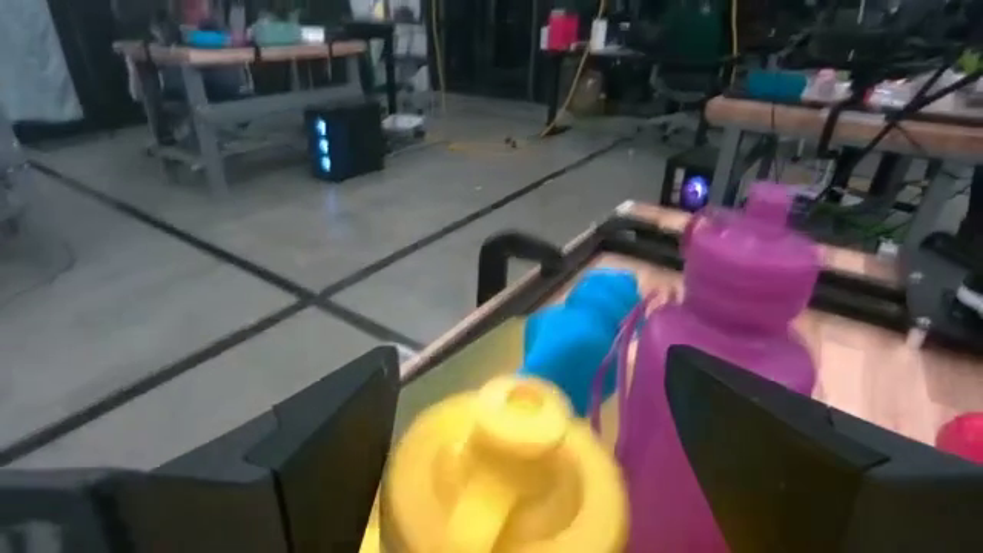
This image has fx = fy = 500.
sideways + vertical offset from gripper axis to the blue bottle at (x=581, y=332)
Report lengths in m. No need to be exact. 0.04 m to the right and 0.06 m down
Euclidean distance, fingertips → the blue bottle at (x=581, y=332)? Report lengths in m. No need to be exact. 0.17 m
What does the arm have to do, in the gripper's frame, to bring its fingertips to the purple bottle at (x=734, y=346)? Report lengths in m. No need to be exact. 0.09 m to the right, 0.04 m down and 0.08 m forward
